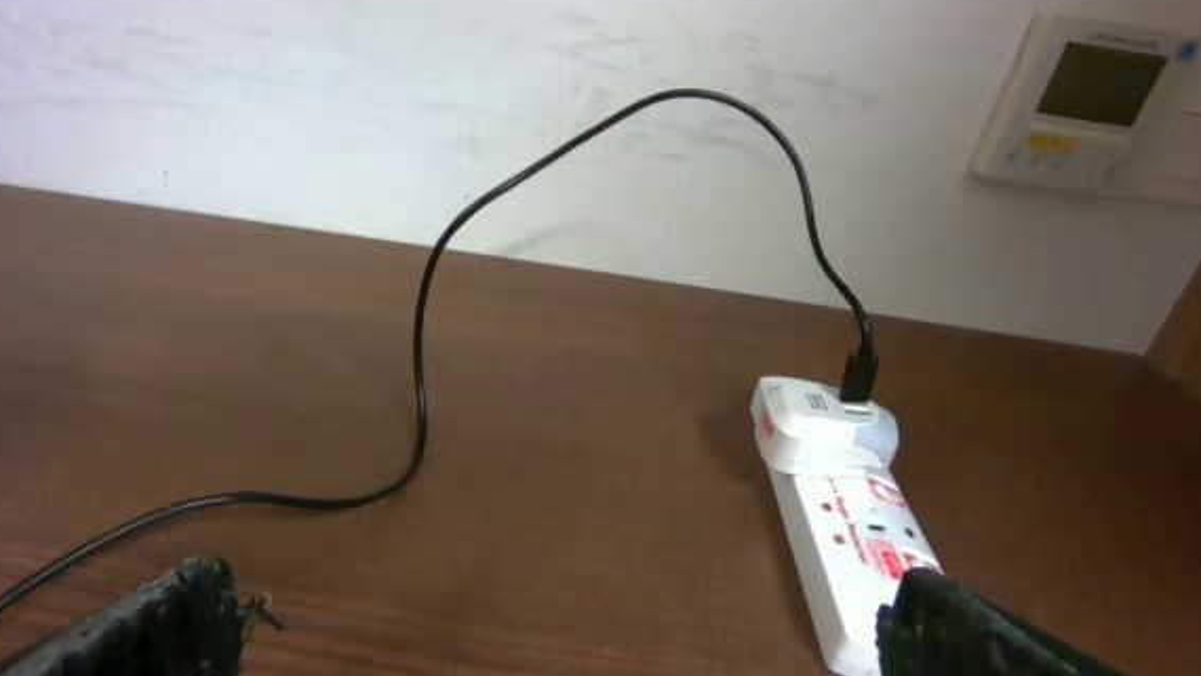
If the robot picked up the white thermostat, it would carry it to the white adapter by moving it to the left in the frame.
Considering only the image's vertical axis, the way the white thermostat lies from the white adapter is up.
